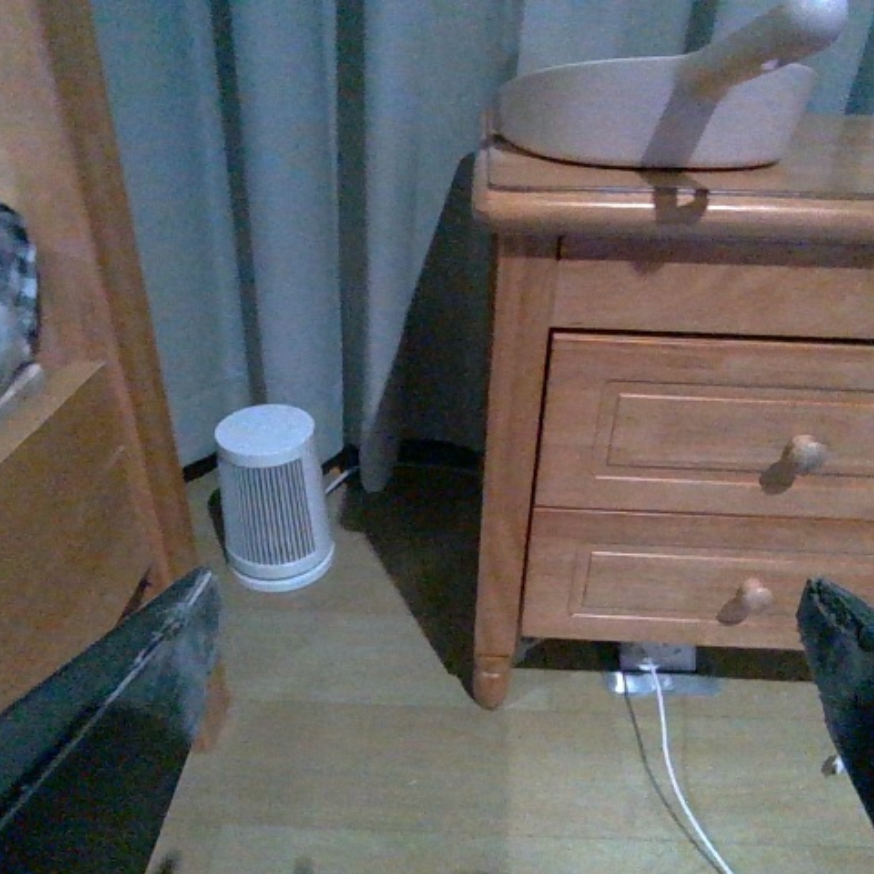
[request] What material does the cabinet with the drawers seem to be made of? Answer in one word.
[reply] Wood
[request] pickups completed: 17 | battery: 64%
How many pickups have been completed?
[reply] 17 pickups
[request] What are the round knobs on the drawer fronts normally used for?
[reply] They are gripped to pull the drawers open or push them shut.
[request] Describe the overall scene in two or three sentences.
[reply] A wooden cabinet with drawers stands on a light wood floor in front of blue-grey curtains, with a pale rounded object with a thick handle on top of it. A white, slatted, cylinder-like device sits on the floor to the left, near another piece of wooden furniture. Two dark gripper fingers reach in from the lower left and right edges.
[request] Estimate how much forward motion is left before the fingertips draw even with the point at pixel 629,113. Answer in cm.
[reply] 41.6 cm
